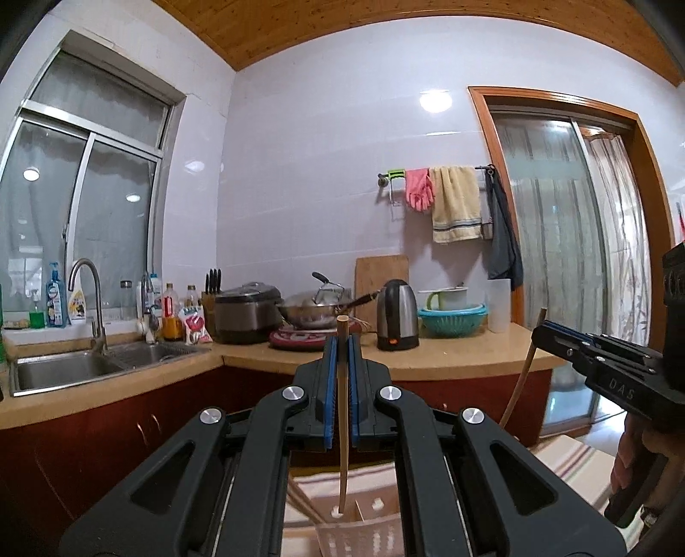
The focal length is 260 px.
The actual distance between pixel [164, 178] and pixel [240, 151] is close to 0.58 m.
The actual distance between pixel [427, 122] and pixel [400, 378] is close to 1.26 m.
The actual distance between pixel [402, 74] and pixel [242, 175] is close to 1.22 m.
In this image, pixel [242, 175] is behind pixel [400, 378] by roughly 0.91 m.
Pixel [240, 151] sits 1.59 m from the camera.
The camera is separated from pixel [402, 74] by 1.24 m.
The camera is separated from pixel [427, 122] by 1.20 m.
